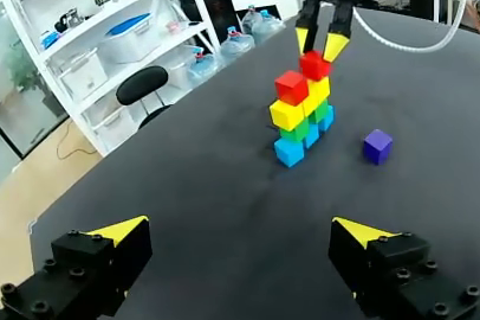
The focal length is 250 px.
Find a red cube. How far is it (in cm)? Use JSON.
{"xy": [291, 83], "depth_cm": 29.4}
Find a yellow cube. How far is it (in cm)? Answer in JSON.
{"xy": [286, 115], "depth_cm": 30.4}
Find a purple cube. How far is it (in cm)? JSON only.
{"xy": [377, 145], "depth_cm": 29.3}
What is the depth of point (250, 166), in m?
0.375
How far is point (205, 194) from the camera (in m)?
0.359
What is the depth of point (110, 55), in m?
1.504
